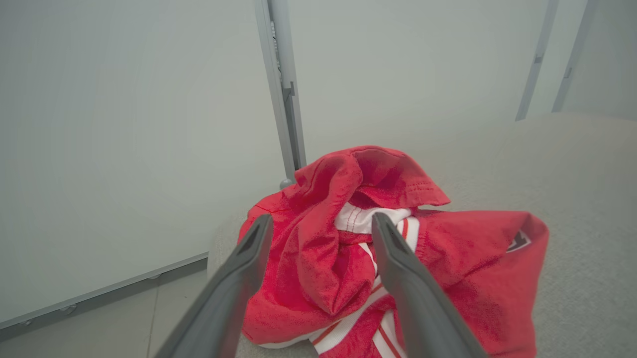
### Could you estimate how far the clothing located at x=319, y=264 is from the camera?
Approx. 15.9 centimeters

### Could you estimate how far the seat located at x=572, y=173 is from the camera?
Approx. 36.1 centimeters

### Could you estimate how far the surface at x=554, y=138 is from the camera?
Approx. 48.7 centimeters

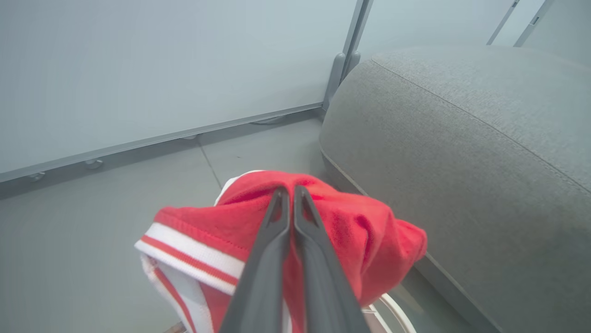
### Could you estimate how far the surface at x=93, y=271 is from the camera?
Approx. 39.7 centimeters

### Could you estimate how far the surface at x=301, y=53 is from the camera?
Approx. 62.4 centimeters

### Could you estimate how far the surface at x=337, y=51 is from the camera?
Approx. 69.4 centimeters

